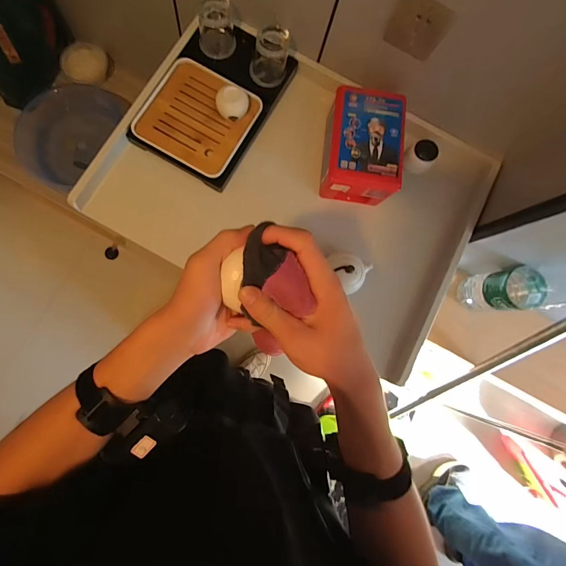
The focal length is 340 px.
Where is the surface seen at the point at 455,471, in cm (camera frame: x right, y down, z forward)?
(69.8, 76.6, 148.6)

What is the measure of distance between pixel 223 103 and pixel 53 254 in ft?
3.63

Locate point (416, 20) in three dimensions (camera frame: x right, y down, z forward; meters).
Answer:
(0.211, -0.417, 0.543)

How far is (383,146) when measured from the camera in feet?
2.08

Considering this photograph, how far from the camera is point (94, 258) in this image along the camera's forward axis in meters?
1.38

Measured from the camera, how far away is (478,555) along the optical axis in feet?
3.77

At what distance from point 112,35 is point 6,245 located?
1051 mm

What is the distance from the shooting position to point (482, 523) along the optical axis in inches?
45.27

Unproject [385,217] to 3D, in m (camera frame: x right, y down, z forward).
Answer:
(0.222, -0.147, 0.762)

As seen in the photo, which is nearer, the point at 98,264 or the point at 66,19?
the point at 66,19

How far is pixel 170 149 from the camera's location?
637mm

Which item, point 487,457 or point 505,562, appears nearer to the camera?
point 505,562

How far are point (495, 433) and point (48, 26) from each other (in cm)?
216.0

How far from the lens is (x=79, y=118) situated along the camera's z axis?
94.2cm

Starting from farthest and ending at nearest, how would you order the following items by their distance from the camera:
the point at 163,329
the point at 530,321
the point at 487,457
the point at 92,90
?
the point at 487,457 > the point at 92,90 > the point at 530,321 > the point at 163,329

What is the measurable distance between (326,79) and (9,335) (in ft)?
6.58

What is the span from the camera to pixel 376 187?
0.65 metres

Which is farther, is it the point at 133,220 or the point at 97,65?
the point at 97,65

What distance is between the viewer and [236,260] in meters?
0.29

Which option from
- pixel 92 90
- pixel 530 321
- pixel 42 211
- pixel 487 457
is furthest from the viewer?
pixel 487 457

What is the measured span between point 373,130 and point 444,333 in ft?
1.77

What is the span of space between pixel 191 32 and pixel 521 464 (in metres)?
1.88

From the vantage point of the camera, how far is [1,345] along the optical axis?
5.614ft
